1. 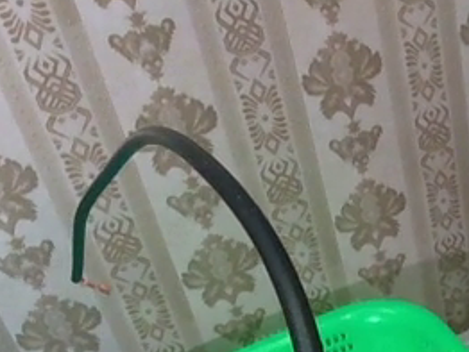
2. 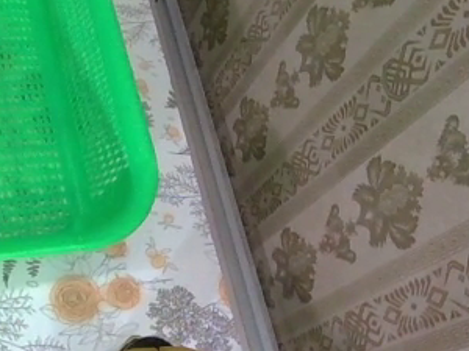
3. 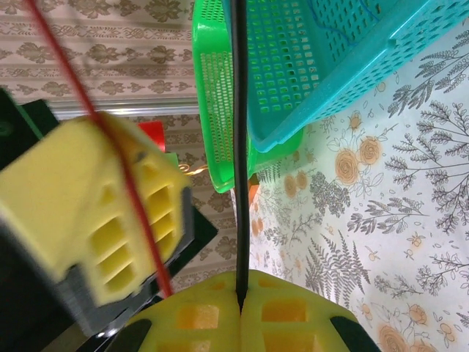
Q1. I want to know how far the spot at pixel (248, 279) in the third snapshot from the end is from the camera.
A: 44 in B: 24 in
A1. B: 24 in

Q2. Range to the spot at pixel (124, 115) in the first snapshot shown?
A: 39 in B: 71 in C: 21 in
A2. C: 21 in

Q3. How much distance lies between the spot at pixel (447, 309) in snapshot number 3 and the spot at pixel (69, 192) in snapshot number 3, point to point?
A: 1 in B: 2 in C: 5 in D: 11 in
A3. D: 11 in

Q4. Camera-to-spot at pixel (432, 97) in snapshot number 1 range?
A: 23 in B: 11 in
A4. A: 23 in

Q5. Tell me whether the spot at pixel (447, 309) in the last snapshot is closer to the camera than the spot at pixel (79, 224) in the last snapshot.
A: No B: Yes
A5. A: No

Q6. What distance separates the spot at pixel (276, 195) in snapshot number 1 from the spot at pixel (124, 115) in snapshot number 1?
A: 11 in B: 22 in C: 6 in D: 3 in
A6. C: 6 in

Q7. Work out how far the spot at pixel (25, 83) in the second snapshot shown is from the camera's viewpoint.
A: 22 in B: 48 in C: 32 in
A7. A: 22 in

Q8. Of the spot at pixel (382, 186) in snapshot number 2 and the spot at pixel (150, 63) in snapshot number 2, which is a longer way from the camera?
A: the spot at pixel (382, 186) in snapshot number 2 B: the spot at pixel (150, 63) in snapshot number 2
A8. B: the spot at pixel (150, 63) in snapshot number 2

